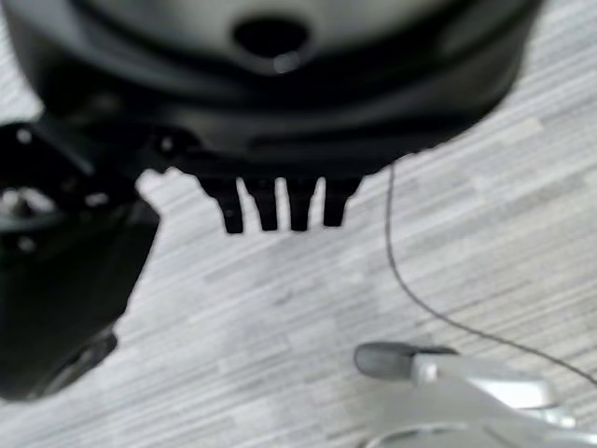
Which lies at a shorter distance from the camera: the spot at (x=47, y=359) or the spot at (x=328, y=247)?
the spot at (x=47, y=359)
Estimate the real-world distance between the spot at (x=148, y=399) and the spot at (x=328, y=247). Round it.
0.62 m
how far away is the spot at (x=148, y=399) from the camera in this shot
Round it.
0.73 m
Determine whether the spot at (x=37, y=340) or the spot at (x=373, y=322) is closer to the camera.
the spot at (x=37, y=340)
